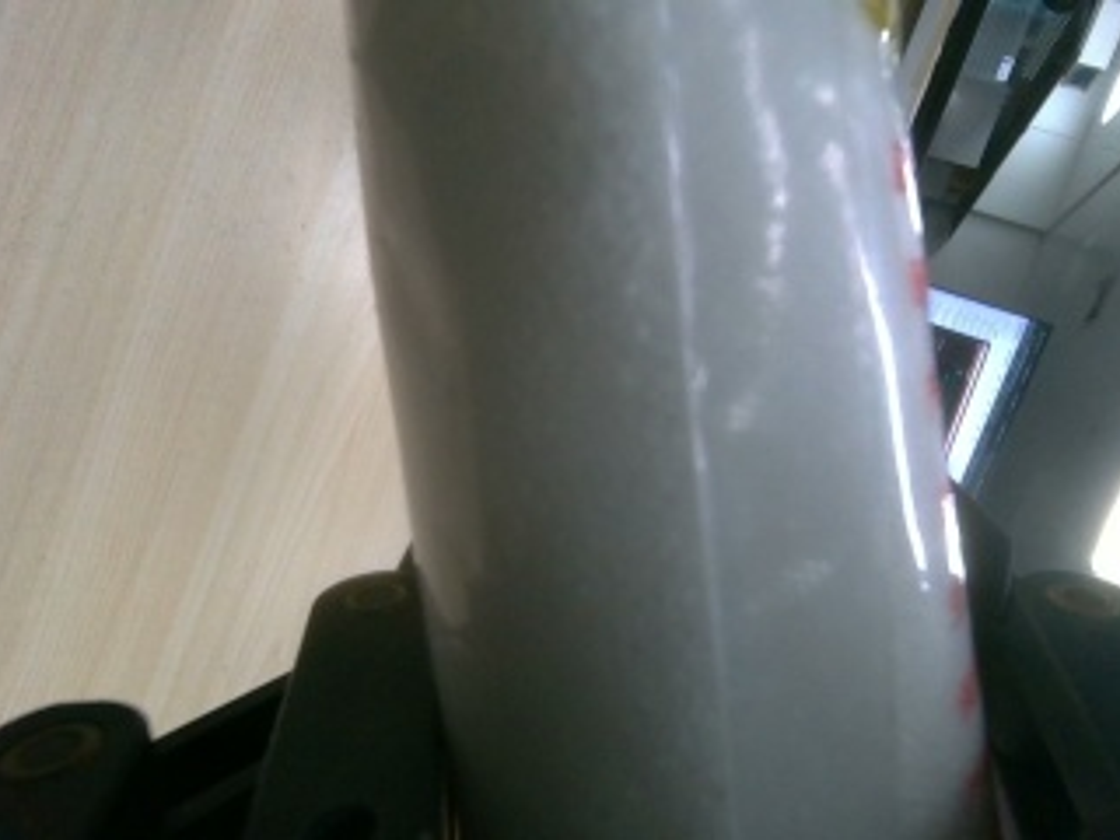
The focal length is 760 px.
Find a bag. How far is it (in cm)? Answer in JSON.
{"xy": [659, 400], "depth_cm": 5.6}
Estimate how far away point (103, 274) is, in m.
0.184
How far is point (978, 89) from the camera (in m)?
3.627
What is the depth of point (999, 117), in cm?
364.2
